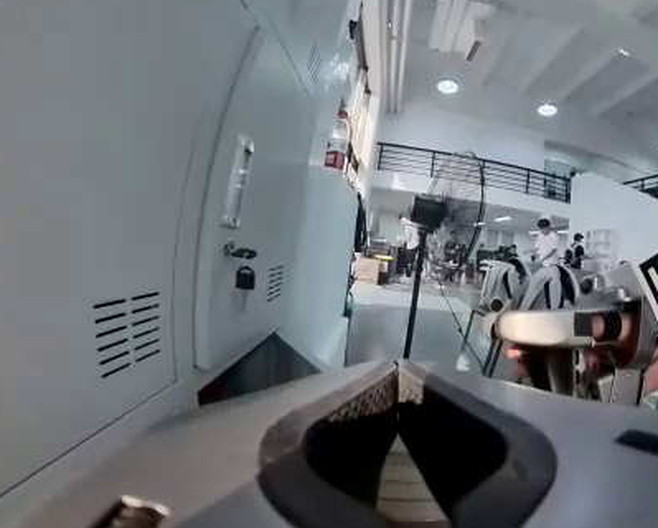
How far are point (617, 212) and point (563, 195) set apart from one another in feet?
4.97

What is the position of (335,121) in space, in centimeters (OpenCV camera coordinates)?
(0.5, -43.5, 70.3)

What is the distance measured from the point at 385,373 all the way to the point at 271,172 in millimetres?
357

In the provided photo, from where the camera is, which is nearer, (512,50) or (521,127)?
(512,50)

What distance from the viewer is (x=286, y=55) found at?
322 mm

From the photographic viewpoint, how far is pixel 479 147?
195.46 inches

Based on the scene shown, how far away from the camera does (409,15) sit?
2.75 meters

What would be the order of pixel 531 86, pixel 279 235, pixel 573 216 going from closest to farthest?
1. pixel 279 235
2. pixel 531 86
3. pixel 573 216

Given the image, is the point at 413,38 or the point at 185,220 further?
the point at 413,38

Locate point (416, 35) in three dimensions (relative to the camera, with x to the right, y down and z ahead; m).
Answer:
(1.364, -4.197, 3.316)

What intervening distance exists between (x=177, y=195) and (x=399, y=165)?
6131 millimetres

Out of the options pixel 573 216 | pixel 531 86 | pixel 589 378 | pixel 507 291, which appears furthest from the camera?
pixel 573 216

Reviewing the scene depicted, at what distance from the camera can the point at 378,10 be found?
2.67 metres

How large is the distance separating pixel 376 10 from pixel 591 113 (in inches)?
218.07

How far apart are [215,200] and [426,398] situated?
10.74 inches

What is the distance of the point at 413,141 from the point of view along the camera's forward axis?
17.794 feet

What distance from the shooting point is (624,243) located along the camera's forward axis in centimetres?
286.4

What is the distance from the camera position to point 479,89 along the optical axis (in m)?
4.37

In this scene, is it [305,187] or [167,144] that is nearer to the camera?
[167,144]

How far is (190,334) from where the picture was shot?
271 mm

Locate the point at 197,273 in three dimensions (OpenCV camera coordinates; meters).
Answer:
(-0.145, 0.011, 0.272)

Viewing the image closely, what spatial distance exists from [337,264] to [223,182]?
0.62 metres

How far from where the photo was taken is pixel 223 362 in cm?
32.9
